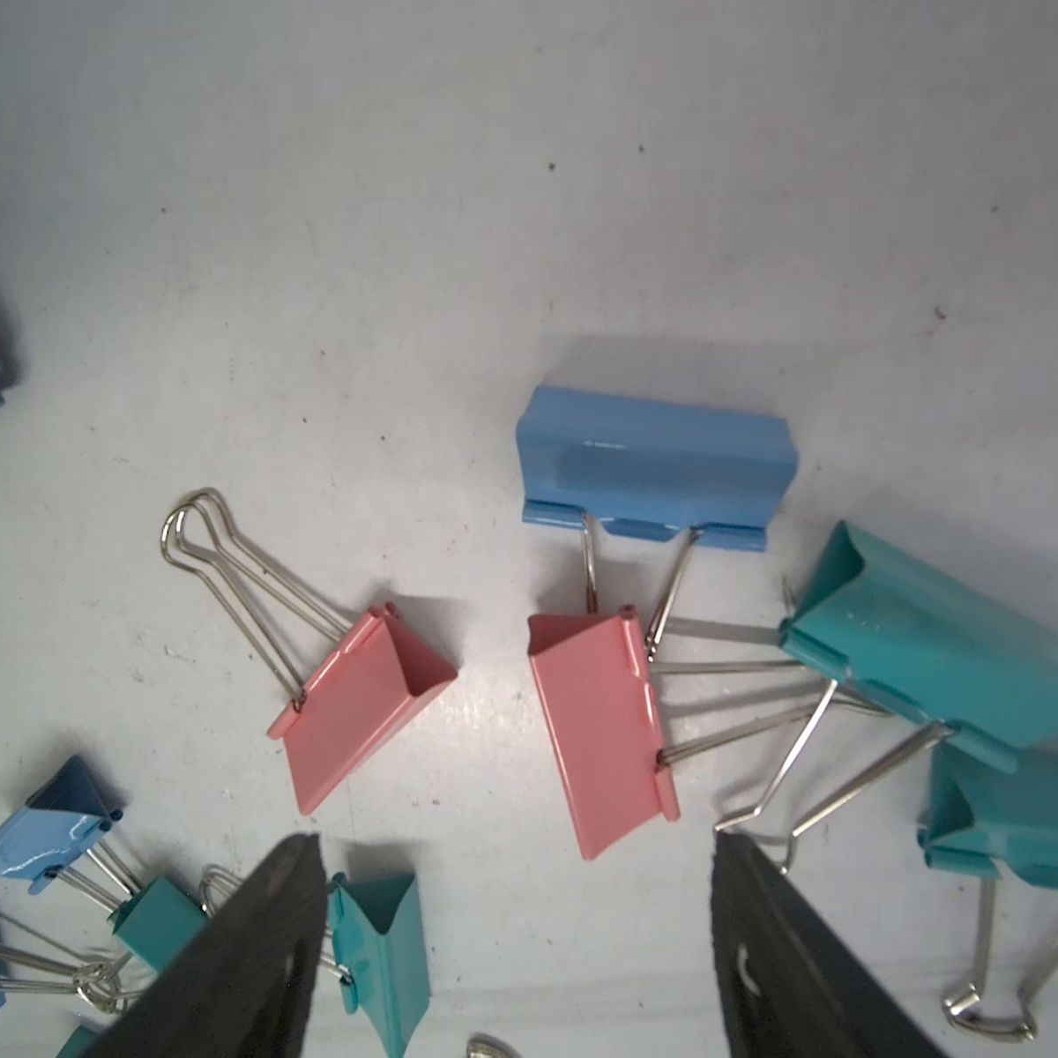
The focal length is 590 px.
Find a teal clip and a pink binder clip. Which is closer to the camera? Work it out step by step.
Teal clip: at (947, 659), depth ≈ 11.2 cm
Pink binder clip: at (383, 674), depth ≈ 14.3 cm
Depths: 11.2 < 14.3
Closer to the camera: teal clip
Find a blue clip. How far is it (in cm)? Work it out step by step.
Position in the image: (659, 468)
Edge pixels: (519, 452), (786, 488)
Span in pixels = √((786 − 519)² + (488 − 452)²) = 269 px
Actual span ≈ 5.1 cm
Depth = focal length × actual span / span in pixels = 590 × 5.1 / 269 = 11.2 cm
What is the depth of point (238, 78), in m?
0.120
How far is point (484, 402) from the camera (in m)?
0.129
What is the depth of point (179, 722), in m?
0.178
